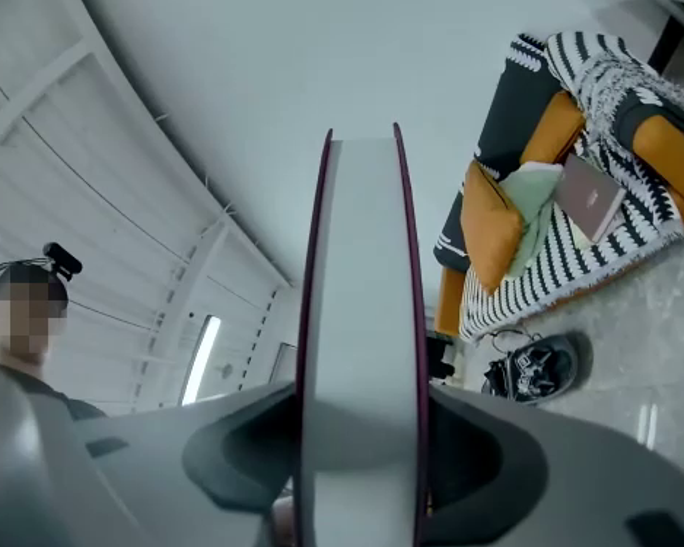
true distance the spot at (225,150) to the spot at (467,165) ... 1.63 m
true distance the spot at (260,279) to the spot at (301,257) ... 0.96 m
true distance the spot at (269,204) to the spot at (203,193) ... 0.64 m
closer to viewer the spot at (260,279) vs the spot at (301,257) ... The spot at (301,257)
